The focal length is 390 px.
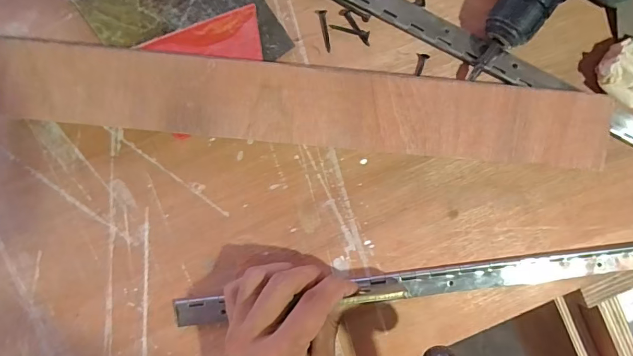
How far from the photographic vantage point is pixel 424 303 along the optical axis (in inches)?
13.05

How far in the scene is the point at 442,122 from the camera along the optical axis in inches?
12.16

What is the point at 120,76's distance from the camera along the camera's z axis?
0.989ft

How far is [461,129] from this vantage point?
310 mm

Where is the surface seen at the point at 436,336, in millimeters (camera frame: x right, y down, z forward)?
(103, 137, 333)

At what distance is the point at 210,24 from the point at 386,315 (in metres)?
0.282

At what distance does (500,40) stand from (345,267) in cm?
22.2

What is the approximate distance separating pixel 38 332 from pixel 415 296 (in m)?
0.318

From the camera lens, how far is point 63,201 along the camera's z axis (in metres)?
0.325

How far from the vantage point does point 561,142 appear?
1.020 feet

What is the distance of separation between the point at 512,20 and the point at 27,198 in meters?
0.416

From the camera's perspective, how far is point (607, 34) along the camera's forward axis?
1.093 feet

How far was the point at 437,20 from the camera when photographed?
12.82 inches

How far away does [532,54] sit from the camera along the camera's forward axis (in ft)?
1.096

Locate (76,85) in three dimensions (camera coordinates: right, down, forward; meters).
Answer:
(-0.183, -0.071, 0.299)

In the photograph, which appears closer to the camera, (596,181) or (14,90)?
(14,90)

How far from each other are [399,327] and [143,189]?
0.809 feet

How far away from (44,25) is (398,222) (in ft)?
1.109

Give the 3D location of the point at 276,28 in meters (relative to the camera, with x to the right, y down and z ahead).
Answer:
(-0.033, -0.123, 0.323)
